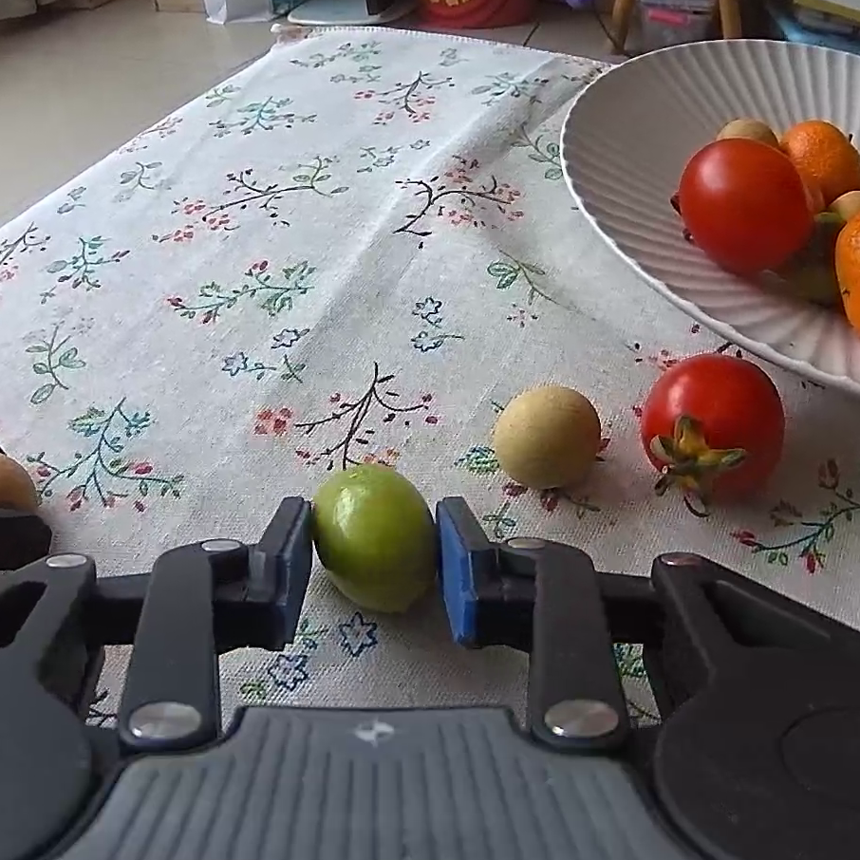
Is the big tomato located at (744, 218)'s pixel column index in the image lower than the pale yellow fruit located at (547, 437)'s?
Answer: No
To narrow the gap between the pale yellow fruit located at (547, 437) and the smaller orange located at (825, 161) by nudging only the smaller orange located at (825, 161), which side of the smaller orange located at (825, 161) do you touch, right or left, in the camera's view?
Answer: Right
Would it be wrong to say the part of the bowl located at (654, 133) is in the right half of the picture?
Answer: No
